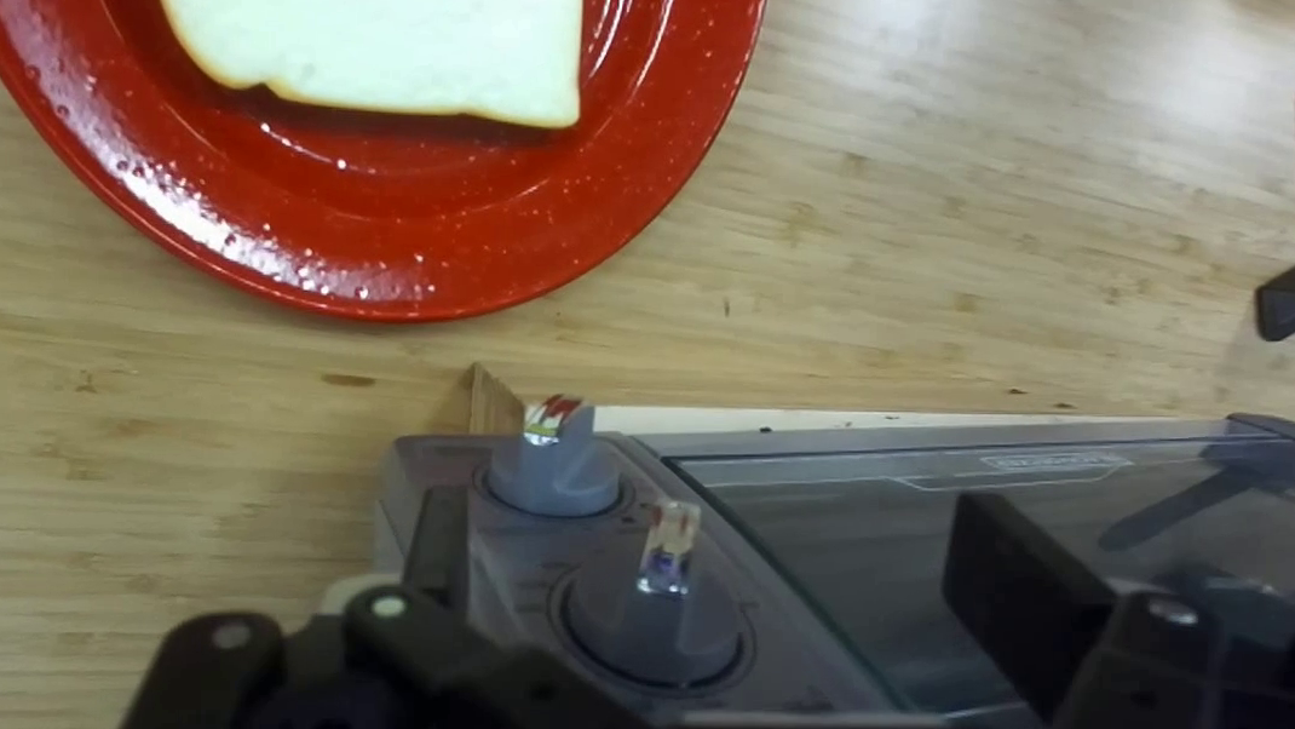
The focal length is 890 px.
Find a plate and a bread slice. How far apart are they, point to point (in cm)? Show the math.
Plate: pixel (363, 213), depth ≈ 29.8 cm
Bread slice: pixel (438, 44), depth ≈ 28.2 cm
Offset in the image plane ≈ 5.7 cm
Depth offset = 29.8 - 28.2 = 1.6 cm
Distance = √(offset in the image plane² + depth offset²) = √(5.7² + 1.6²) = 5.9 cm
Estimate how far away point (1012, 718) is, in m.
0.172
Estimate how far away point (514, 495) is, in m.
0.220
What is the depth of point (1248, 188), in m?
0.445
